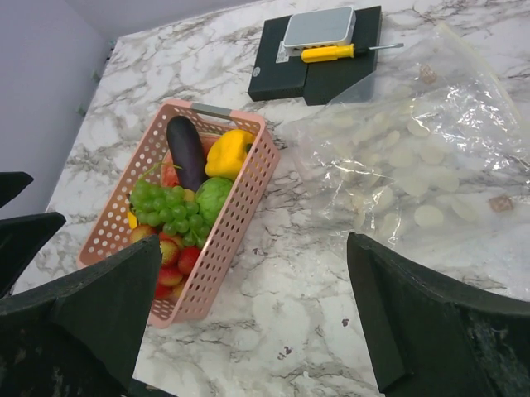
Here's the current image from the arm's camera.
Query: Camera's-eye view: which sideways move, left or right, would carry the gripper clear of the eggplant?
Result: Right.
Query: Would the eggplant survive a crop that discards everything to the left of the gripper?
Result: No.
